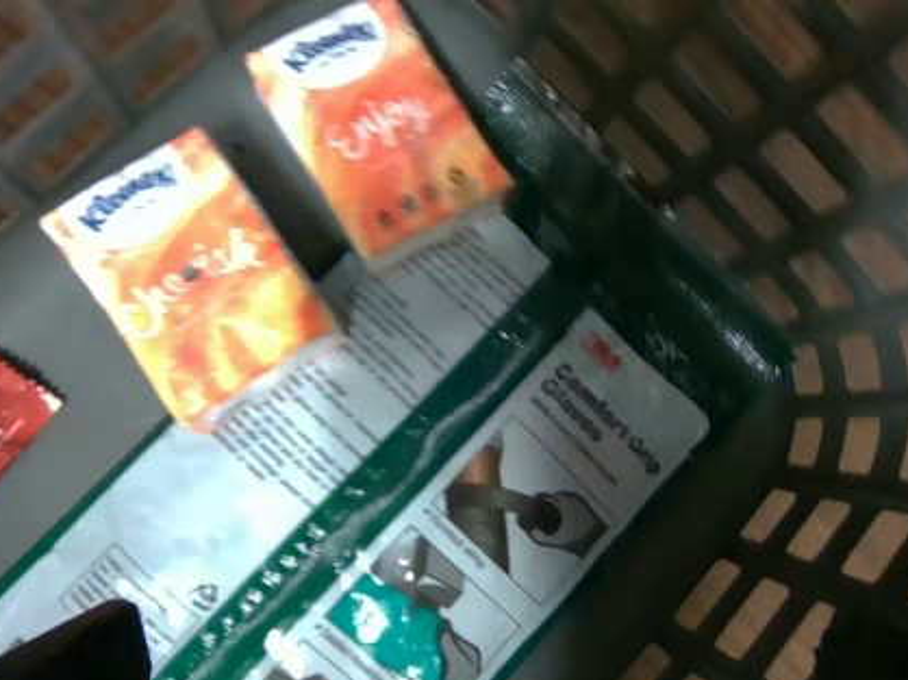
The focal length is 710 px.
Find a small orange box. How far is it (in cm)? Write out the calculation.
Location: (170, 242)
Edge pixels: (120, 172), (259, 375)
Apparent span = √((259 - 120)² + (375 - 172)²) = 246 px
Actual span ≈ 7.0 cm
Distance = focal length · actual span / apparent span = 710 · 7.0 / 246 = 20.2 cm
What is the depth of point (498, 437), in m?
0.229
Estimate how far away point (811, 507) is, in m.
0.218
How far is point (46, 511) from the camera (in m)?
0.213
